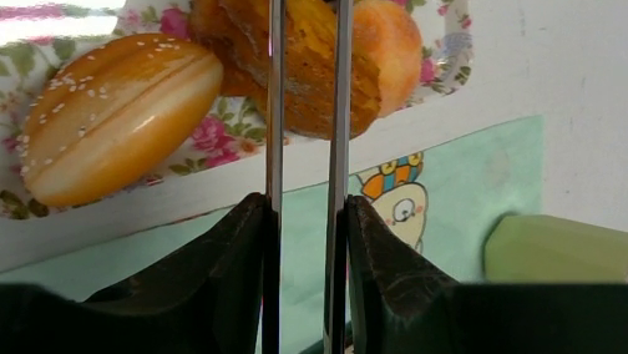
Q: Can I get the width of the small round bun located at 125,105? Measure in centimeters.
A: 4.6 cm wide.
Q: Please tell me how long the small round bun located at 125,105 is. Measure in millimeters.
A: I make the small round bun located at 125,105 about 78 mm.
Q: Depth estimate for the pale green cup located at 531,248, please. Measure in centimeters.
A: I'd say 37.2 cm.
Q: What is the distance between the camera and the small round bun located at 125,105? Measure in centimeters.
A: It's roughly 16.4 cm from the lens.
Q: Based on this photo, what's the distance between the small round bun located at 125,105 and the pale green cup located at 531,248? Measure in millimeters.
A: It comes to 320 mm.
